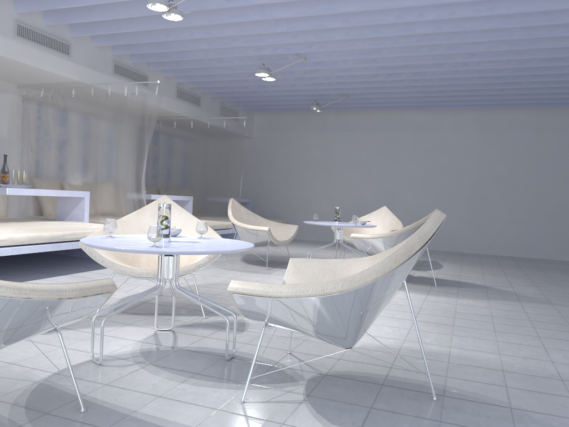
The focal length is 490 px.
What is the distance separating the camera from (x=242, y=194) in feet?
33.6

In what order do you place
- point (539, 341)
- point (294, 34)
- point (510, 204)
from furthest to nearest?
point (510, 204) → point (294, 34) → point (539, 341)

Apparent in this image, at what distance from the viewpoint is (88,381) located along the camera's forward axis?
6.49ft

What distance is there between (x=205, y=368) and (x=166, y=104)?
224 inches

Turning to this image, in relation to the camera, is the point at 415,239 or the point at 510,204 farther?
the point at 510,204

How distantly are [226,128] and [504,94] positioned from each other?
4.23 m

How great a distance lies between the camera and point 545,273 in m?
6.24

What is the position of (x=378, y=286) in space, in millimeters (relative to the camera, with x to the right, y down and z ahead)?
(329, 255, 1721)

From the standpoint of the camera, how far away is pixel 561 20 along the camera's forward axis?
14.4ft

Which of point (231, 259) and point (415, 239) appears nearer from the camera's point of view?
point (415, 239)

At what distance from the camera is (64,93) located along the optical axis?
6363 mm

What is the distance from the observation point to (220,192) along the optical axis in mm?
7551

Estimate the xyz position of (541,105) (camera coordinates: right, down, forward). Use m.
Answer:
(4.10, -1.73, 7.87)

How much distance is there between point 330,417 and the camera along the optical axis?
1.75 m

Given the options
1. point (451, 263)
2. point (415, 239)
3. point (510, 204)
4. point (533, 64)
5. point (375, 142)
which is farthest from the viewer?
point (375, 142)

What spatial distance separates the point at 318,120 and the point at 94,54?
4801 mm

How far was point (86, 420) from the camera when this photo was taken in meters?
1.64

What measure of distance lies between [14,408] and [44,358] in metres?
0.54

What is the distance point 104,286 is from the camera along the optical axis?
5.34 feet

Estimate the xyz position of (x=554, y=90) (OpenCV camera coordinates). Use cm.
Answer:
(376, -171, 688)

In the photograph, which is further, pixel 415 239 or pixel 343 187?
pixel 343 187

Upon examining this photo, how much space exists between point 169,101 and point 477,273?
16.0ft

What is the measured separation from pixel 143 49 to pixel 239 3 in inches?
81.8
